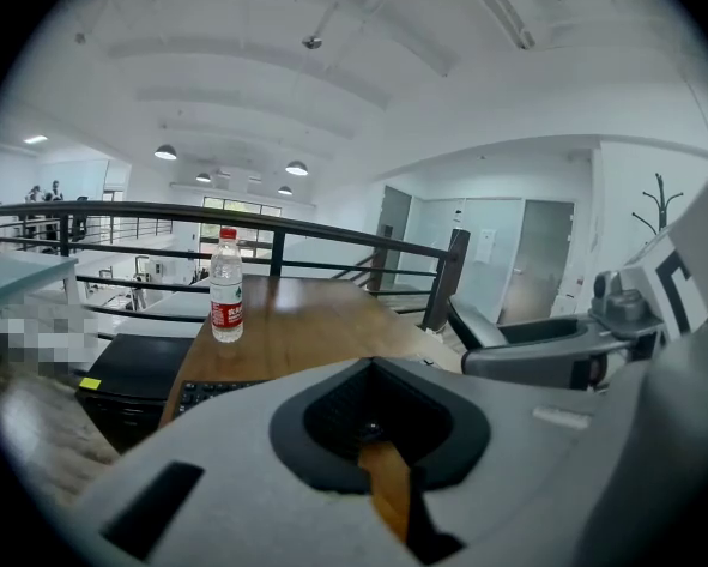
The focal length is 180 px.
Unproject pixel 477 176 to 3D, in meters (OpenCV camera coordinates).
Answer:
(2.524, -2.187, 2.885)

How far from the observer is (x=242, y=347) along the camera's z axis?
1.109 ft

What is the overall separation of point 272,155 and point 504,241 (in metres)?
6.089

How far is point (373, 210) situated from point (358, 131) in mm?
1919

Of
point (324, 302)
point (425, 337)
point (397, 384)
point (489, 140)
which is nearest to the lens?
point (397, 384)

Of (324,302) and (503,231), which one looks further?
(503,231)

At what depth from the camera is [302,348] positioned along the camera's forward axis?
0.380m

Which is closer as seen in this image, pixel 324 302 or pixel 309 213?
pixel 324 302

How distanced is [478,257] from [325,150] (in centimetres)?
457.4

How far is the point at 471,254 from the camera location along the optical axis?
330.9cm

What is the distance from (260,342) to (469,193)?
4308 millimetres

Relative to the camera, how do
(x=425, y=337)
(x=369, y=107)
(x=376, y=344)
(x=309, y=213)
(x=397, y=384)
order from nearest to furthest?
(x=397, y=384) → (x=376, y=344) → (x=425, y=337) → (x=369, y=107) → (x=309, y=213)

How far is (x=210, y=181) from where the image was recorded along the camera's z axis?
4.311 m

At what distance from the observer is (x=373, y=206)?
12.293 feet

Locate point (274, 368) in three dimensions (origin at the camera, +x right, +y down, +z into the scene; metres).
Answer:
(-0.145, 0.157, 0.305)

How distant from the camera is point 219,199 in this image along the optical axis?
477.0 centimetres

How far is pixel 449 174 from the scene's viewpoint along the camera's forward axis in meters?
3.376

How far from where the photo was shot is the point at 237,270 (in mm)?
322

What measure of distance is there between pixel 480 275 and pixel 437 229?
1.486m

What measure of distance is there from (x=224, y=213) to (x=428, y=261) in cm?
383.3

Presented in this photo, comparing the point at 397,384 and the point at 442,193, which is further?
the point at 442,193

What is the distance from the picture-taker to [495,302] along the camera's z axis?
2919 millimetres

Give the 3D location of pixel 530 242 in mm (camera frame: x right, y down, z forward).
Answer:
(3115, -689, 2339)
